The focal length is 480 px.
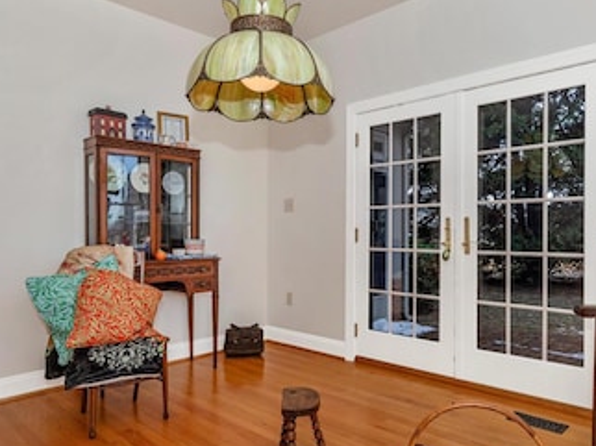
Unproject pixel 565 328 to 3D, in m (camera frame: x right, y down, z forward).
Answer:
(1.58, 0.62, 2.74)

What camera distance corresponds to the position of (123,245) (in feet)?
11.4

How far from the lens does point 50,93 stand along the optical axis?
339cm

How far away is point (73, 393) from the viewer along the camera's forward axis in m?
3.23

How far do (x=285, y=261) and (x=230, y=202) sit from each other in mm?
735

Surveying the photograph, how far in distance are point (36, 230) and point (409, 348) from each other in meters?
2.72

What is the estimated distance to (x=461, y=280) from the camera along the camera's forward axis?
3.20 m

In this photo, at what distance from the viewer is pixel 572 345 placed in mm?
2717

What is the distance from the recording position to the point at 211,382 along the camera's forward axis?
3.39 metres

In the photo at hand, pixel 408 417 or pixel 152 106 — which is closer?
pixel 408 417

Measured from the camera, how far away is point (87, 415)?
2.85m

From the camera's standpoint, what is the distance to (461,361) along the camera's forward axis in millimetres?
3223

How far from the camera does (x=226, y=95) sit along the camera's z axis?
2.23 m

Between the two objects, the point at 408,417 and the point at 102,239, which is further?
the point at 102,239

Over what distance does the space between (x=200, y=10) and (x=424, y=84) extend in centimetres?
177

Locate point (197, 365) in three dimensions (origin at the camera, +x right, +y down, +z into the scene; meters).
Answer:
(-0.77, 1.12, 3.81)

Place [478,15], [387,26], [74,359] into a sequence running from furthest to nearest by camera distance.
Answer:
[387,26] → [478,15] → [74,359]

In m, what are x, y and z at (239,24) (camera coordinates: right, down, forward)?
(-0.21, -0.73, 1.83)

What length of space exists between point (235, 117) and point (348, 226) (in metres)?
1.89

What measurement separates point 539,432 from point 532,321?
0.66 meters

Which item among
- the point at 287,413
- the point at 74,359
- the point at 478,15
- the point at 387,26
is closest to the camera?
the point at 287,413

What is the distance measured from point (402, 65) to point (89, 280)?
259 cm

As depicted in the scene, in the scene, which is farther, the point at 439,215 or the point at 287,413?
the point at 439,215
